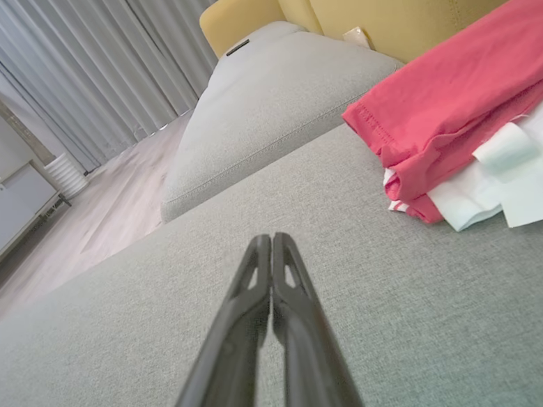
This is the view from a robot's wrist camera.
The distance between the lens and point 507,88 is 19.3 centimeters.
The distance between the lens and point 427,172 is 20.8 centimeters.
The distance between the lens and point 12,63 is 345.4 centimeters.
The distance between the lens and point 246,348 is 6.8 centimeters.
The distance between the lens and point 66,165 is 322.0 centimeters.
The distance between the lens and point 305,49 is 98.6 centimeters.
